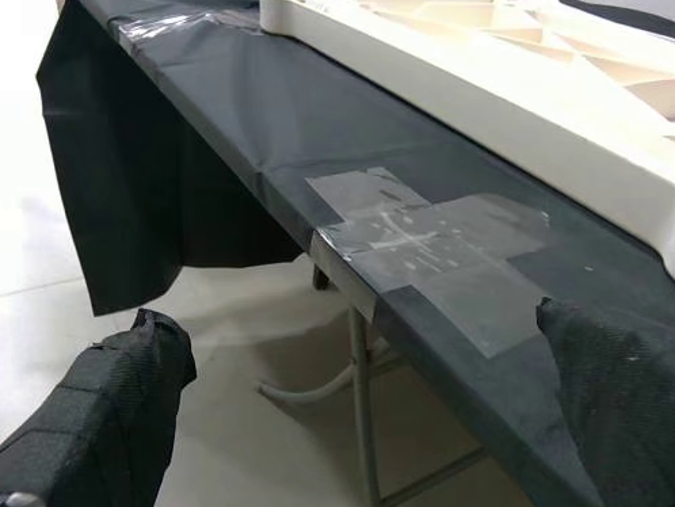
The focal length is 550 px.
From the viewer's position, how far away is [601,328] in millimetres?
86

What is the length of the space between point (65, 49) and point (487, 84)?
59.6 cm

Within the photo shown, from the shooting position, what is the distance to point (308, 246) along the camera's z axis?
11.37 inches

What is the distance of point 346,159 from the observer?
35.2 cm

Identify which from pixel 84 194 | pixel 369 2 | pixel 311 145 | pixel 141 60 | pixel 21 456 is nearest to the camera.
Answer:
pixel 21 456

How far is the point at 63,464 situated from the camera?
63 millimetres

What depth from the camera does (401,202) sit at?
311 millimetres

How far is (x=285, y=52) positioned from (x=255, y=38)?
4.8cm

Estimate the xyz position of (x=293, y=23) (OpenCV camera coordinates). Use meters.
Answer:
(-0.046, -0.239, 0.582)

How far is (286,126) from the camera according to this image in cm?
38.6

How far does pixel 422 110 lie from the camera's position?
1.441 feet

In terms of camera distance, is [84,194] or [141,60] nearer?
[141,60]

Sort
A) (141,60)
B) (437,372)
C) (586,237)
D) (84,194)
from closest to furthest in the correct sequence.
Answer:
1. (437,372)
2. (586,237)
3. (141,60)
4. (84,194)

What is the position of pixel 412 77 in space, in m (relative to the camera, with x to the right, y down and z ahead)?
(0.059, -0.138, 0.441)

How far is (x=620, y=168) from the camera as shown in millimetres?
304

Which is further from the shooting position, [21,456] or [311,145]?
[311,145]

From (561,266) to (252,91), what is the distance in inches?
10.83

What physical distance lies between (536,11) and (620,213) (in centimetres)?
47.2

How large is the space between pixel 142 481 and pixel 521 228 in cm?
25.9

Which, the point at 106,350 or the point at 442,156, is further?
the point at 442,156

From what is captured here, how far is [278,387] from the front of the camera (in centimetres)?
106.6

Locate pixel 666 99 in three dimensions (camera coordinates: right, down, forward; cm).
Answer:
(28.2, -13.2, 47.9)

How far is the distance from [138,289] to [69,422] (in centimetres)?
94.4
